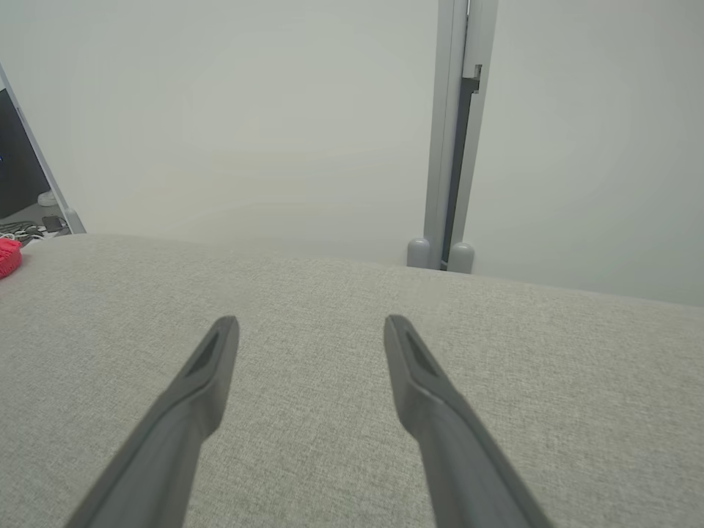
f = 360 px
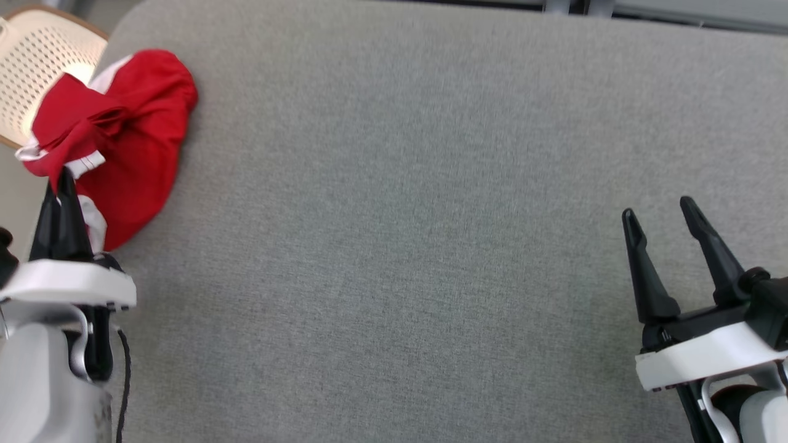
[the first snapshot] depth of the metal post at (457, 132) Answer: Estimated at 58.8 centimeters.
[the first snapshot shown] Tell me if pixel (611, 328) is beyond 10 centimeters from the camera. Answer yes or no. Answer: yes
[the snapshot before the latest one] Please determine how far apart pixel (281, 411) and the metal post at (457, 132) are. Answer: It comes to 52.0 centimeters.
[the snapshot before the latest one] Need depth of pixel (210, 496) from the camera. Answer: 15.7 centimeters or so.
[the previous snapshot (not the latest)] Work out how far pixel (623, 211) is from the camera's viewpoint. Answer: That's 55.8 centimeters.
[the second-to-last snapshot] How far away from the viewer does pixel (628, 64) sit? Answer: Approximately 47.7 centimeters.
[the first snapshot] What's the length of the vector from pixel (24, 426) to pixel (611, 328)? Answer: Around 39.9 centimeters, point to point.
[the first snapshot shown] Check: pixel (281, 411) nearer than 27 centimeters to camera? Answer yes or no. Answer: yes
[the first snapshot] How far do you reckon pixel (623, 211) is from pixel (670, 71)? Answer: Roughly 17.7 centimeters.
